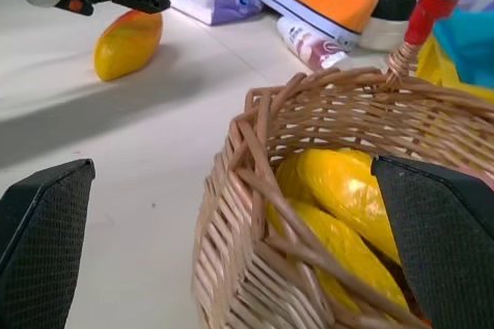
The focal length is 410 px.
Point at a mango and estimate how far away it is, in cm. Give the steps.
Position in the image: (126, 45)
Opposite edges: (111, 23), (145, 63)
Apparent span = √((145 − 111)² + (63 − 23)²) = 52 px
Physical span ≈ 5.6 cm
Distance = focal length × physical span ÷ apparent span = 410 × 5.6 ÷ 52 = 44.2 cm
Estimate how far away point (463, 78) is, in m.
0.352
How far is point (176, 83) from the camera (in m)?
0.440
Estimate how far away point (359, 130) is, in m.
0.265
